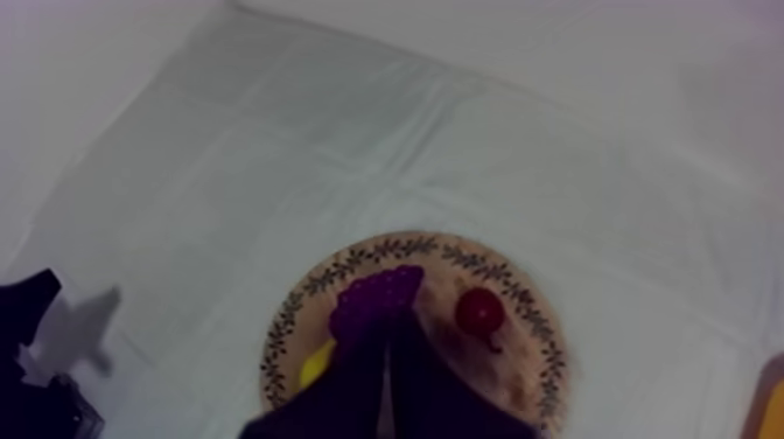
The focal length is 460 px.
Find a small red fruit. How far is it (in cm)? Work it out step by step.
Position in the image: (480, 315)
Endpoints: (473, 335), (497, 299)
Size in pixels = √((497 − 473)² + (335 − 299)²) = 43 px
Physical size ≈ 4.0 cm
Depth = focal length × physical size ÷ size in pixels = 460 × 4.0 ÷ 43 = 42.8 cm
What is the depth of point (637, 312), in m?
0.436
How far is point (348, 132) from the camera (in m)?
0.576
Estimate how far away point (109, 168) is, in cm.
60.0
